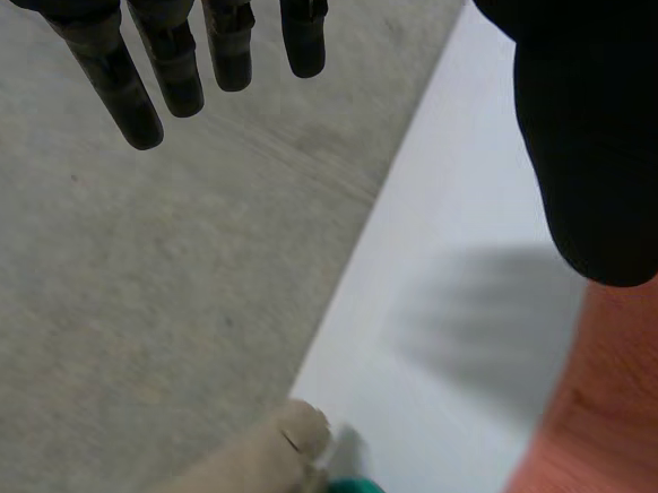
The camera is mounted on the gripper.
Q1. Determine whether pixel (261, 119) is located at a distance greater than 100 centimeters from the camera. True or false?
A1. False.

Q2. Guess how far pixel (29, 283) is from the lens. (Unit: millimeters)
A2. 449 millimeters.

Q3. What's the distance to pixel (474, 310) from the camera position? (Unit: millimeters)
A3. Close to 268 millimeters.

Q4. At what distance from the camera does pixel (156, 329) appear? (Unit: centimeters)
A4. Estimated at 48.4 centimeters.

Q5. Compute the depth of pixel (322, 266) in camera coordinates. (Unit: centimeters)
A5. 53.9 centimeters, roughly.

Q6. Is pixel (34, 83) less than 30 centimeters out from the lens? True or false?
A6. False.

